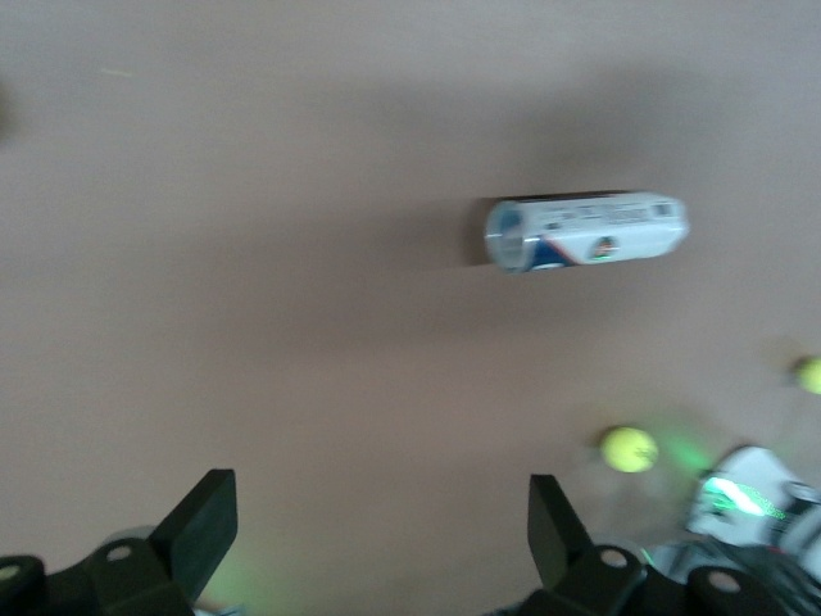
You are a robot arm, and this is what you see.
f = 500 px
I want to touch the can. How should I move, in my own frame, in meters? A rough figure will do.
0.15 metres right / 0.11 metres up / 0.34 metres forward
